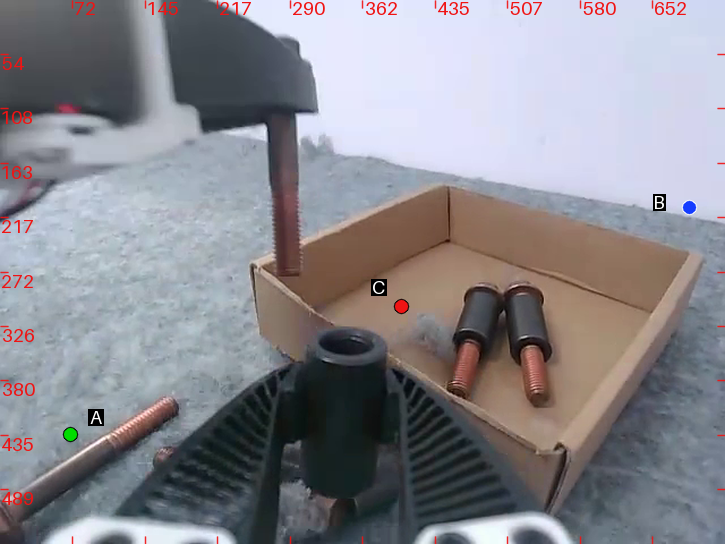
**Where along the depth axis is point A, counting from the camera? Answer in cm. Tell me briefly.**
Somewhere near 20.1 centimetres.

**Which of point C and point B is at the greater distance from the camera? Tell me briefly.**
Looks like point B.

